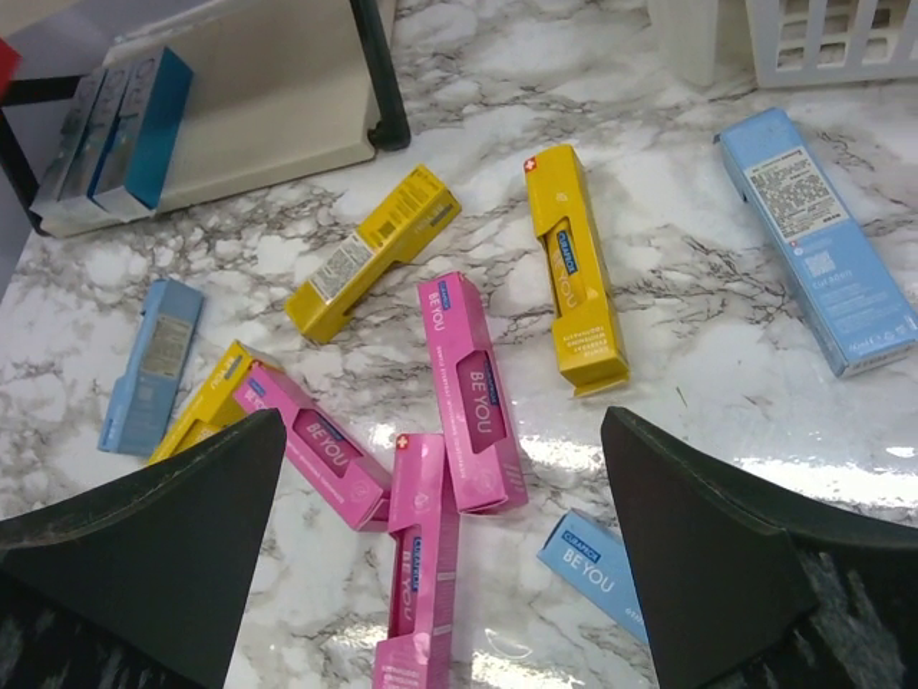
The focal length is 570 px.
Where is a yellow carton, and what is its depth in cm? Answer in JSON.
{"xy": [422, 207], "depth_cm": 42.2}
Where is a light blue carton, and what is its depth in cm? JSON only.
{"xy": [858, 315], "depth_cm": 28.2}
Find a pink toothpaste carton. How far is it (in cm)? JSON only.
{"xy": [412, 659], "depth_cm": 32.1}
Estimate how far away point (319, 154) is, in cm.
50.3
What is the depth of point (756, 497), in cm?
8.4
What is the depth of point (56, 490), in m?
0.548
